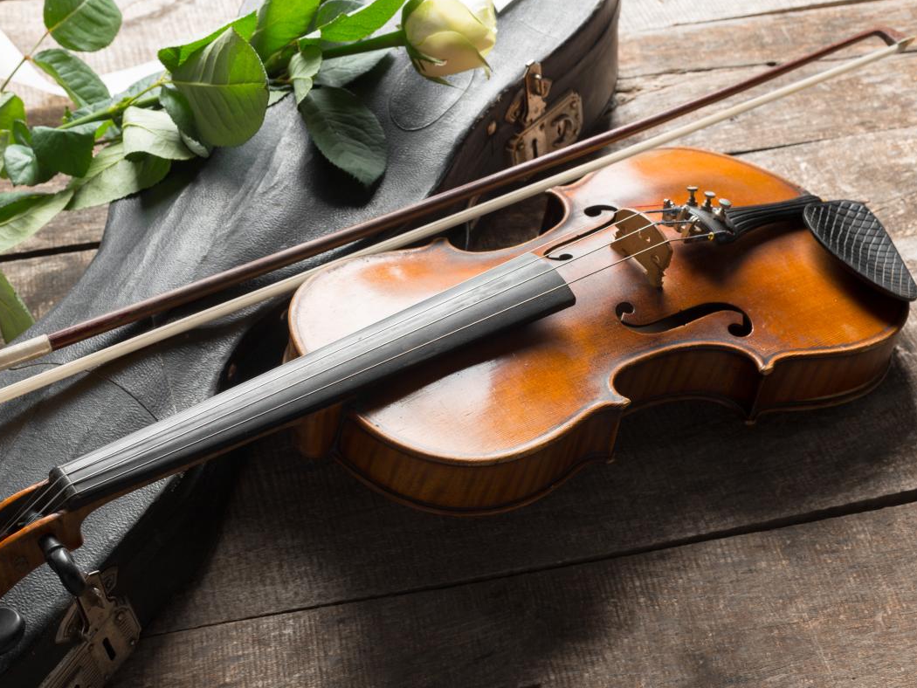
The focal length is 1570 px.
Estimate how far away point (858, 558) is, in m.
0.795
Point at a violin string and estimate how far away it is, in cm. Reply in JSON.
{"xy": [379, 363], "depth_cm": 72.7}
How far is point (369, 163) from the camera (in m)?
0.840
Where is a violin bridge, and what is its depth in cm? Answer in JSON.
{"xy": [642, 243], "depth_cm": 80.3}
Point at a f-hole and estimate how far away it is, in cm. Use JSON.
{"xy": [686, 319], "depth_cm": 79.5}
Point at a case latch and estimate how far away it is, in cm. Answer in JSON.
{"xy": [542, 119], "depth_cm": 92.0}
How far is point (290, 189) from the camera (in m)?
0.834
